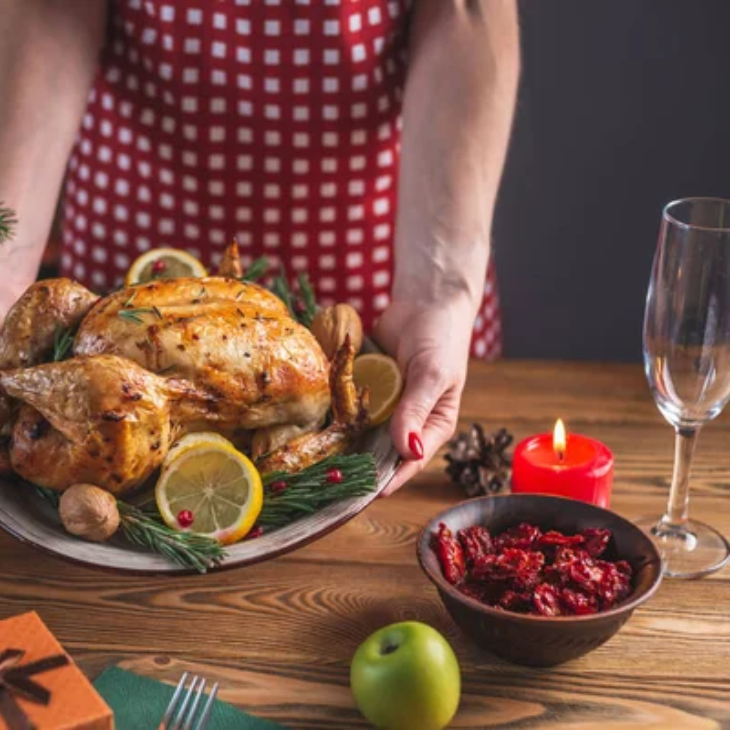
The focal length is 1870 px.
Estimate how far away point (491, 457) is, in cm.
141.6
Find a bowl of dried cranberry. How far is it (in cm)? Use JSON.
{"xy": [537, 573], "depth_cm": 120.0}
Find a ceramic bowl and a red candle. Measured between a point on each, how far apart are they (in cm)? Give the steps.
Ceramic bowl: pixel (535, 626), depth ≈ 116.4 cm
Red candle: pixel (563, 466), depth ≈ 133.2 cm
Gap in the image plane ≈ 10.4 cm
Depth gap = 133.2 − 116.4 = 16.8 cm
Total distance = √(gap in the image plane² + depth gap²) = √(10.4² + 16.8²) = 19.8 cm
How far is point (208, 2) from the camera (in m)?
1.57
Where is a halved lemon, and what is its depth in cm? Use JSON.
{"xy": [210, 491], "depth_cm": 123.0}
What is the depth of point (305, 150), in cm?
161.7
